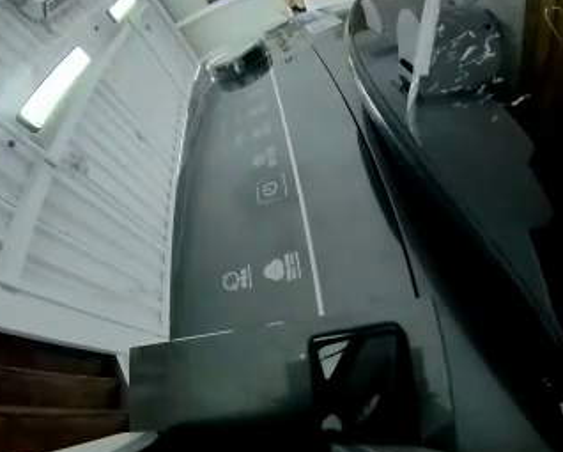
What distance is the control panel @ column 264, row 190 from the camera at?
Roughly 16.5 cm from the viewpoint.
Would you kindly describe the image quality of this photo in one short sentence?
The photo is rather soft and slightly blurry, with muted colours.
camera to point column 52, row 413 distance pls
Looks like 83.5 cm.
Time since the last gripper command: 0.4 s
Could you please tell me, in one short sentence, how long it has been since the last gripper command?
It has been 0.4 seconds since the last gripper command.
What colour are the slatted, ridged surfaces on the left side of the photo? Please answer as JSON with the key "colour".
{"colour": "white"}
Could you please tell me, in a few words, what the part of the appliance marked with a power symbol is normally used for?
Turning the appliance on or off
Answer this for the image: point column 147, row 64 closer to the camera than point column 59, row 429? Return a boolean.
false
